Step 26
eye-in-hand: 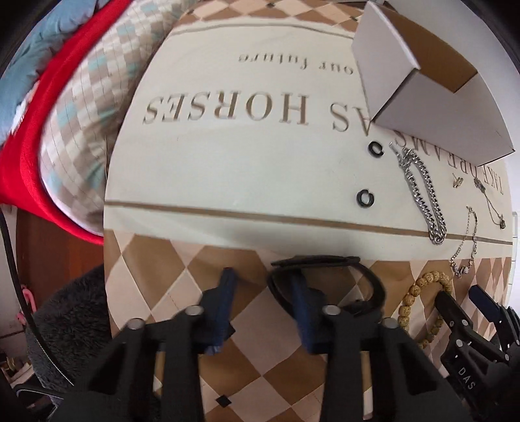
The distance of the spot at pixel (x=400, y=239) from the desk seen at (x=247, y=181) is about 12.3 cm.
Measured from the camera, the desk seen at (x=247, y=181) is 13.2 cm away.
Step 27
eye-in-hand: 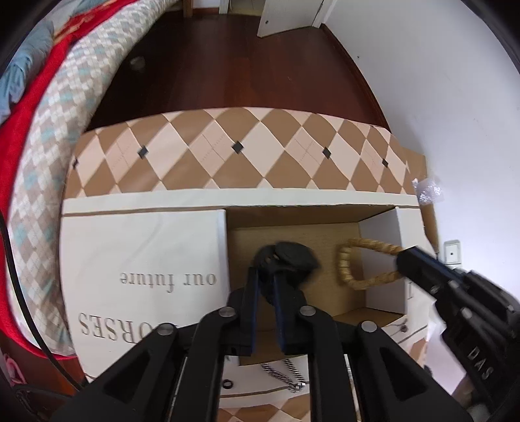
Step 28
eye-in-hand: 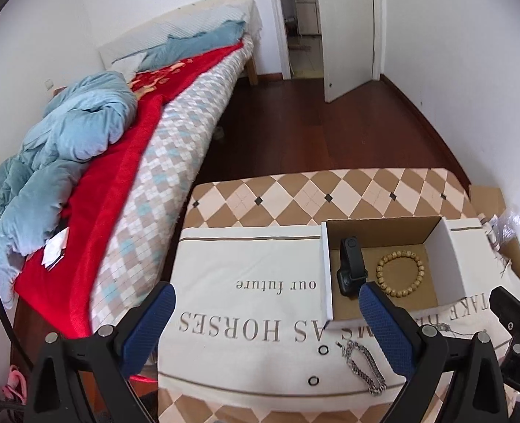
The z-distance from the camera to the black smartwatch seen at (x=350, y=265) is 24.3 cm.
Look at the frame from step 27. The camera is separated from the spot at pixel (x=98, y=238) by 17.5 cm.
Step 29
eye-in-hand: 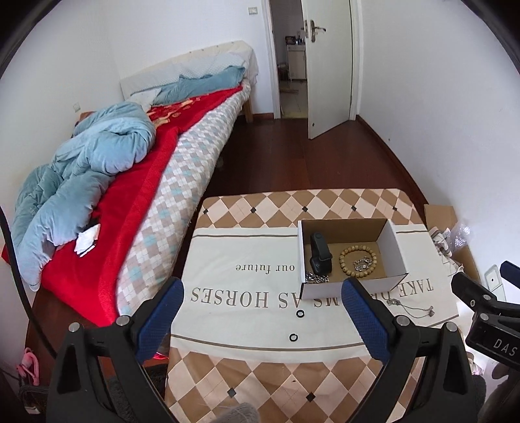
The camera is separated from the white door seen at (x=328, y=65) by 122.6 cm.
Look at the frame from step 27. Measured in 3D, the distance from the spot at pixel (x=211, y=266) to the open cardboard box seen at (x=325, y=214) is 12.6 cm.
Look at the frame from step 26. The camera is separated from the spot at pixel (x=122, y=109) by 20.1 cm.
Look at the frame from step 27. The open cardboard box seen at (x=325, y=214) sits 18.8 cm from the camera.
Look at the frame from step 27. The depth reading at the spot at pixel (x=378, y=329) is 6.0 cm.
